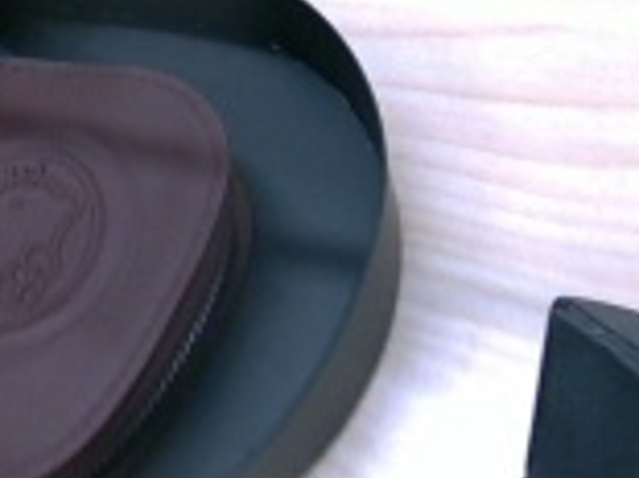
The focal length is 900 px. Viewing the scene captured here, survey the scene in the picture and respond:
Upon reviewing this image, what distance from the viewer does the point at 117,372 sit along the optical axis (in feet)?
0.582

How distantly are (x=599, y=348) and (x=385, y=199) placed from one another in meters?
0.091

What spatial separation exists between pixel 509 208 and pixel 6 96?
0.400 feet

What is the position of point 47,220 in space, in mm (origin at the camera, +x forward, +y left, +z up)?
(197, 61, 4)

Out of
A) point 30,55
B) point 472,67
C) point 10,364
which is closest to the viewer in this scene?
point 10,364

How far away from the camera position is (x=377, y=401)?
19.4 cm

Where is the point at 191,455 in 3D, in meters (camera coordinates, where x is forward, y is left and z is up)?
(0.192, 0.028, -0.047)

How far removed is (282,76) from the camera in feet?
0.767

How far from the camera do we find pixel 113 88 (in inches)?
8.28

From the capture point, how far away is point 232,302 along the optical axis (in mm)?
206

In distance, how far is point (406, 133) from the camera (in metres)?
0.223

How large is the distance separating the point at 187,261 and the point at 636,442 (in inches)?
4.40

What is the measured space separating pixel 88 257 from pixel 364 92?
0.070m

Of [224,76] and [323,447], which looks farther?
[224,76]

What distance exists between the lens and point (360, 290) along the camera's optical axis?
0.567 ft

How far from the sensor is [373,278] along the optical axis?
179 millimetres

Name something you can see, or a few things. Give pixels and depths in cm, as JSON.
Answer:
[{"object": "black oval tray", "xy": [360, 319], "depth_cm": 17.7}, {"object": "brown leather coin pouch", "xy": [59, 302], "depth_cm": 18.6}]

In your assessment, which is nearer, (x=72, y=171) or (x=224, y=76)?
(x=72, y=171)
